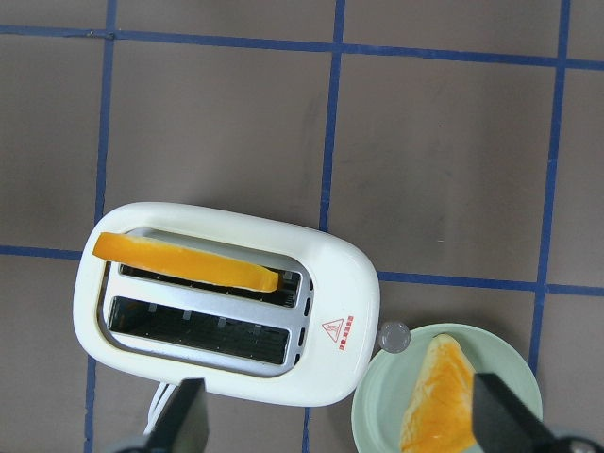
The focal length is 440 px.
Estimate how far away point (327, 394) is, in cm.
30.9
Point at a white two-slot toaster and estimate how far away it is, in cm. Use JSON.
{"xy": [293, 344], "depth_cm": 31.3}
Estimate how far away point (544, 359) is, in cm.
47.3
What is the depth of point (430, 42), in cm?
45.8
